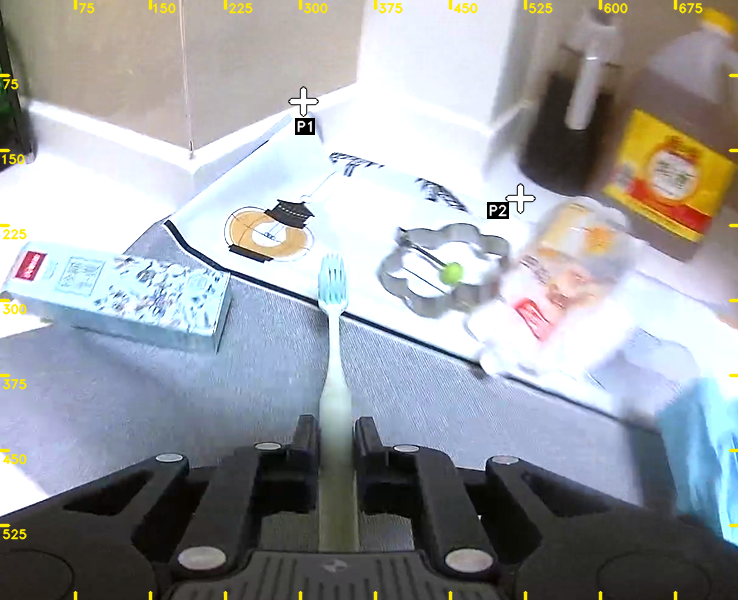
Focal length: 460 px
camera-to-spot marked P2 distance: 17 in
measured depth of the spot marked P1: 15 in
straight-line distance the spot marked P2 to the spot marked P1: 9 in
